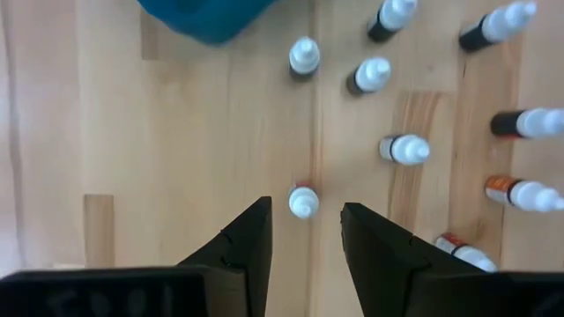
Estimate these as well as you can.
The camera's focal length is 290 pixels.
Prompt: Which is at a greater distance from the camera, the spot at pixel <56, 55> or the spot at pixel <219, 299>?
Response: the spot at pixel <56, 55>

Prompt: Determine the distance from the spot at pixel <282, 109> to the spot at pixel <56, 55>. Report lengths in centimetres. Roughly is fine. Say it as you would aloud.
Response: sixteen centimetres

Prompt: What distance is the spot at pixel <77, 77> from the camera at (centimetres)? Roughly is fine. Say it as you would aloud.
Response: twenty centimetres

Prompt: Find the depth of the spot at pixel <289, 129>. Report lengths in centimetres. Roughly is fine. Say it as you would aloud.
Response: twenty centimetres

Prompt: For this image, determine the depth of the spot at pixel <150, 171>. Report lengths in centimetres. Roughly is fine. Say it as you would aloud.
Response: twenty centimetres

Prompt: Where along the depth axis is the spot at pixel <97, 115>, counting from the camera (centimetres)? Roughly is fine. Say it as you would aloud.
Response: twenty centimetres

